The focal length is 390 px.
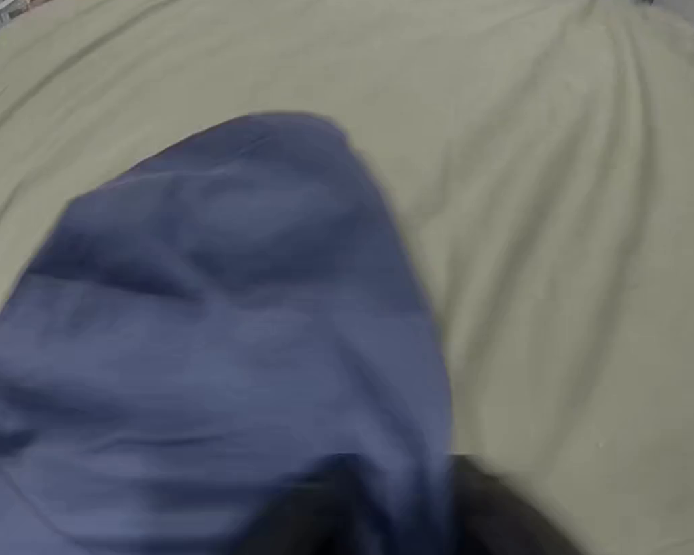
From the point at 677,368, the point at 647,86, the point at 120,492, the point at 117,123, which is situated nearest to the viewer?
the point at 120,492

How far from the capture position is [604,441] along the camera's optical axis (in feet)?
0.317

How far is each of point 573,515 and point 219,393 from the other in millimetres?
107

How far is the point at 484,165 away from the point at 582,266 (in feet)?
0.211

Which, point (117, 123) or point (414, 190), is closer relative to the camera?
point (414, 190)

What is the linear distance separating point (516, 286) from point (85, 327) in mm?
145

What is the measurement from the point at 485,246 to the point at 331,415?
0.088 meters

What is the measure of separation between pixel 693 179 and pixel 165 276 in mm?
276

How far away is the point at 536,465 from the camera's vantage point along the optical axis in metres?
0.096

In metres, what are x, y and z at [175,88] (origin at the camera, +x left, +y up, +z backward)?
(0.111, 0.119, -0.213)

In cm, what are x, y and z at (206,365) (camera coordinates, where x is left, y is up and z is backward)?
(3.8, -2.3, -9.7)

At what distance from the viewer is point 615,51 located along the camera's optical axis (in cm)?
26.3

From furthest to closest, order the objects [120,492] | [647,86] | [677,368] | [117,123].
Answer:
[647,86], [117,123], [677,368], [120,492]

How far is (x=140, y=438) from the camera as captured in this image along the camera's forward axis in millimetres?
89

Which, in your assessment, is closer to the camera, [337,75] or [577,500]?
[577,500]

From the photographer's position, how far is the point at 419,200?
0.498 ft

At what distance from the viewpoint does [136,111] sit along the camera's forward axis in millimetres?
203

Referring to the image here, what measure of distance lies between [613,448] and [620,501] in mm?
18

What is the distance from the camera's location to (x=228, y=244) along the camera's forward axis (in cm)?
11.7

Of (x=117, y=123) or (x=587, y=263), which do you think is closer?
(x=587, y=263)

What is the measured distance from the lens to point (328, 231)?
0.386ft

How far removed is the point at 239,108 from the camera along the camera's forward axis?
0.194 m

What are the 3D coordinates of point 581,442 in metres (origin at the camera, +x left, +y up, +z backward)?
(-0.072, -0.052, -0.097)
